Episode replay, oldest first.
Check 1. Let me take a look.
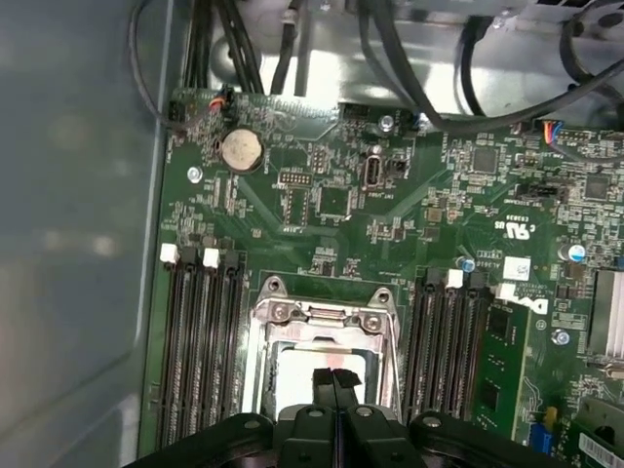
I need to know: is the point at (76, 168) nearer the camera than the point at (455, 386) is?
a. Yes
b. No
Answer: a.
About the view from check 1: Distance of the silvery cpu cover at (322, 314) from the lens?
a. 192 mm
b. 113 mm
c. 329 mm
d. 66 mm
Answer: a.
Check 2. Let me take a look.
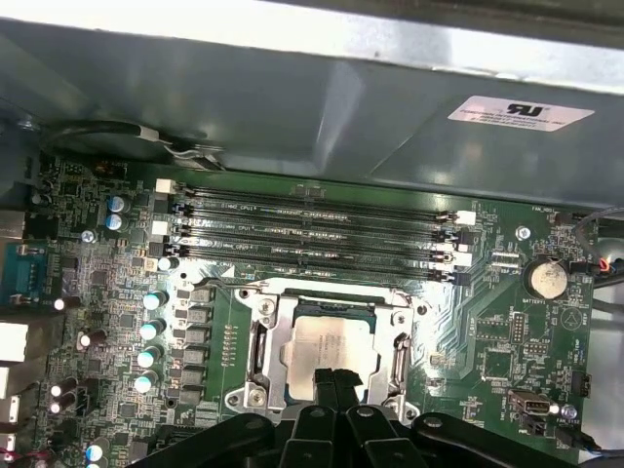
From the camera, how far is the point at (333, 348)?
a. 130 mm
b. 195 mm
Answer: b.
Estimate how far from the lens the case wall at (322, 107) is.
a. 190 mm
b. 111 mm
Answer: b.
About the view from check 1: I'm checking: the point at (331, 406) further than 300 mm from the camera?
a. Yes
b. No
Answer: b.
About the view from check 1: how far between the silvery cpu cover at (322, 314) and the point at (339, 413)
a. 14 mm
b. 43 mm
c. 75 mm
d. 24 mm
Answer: c.
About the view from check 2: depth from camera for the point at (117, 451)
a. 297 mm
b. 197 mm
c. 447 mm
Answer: b.
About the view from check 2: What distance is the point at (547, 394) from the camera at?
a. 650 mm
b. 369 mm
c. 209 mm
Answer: c.
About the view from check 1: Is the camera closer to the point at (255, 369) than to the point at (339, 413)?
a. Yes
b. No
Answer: b.
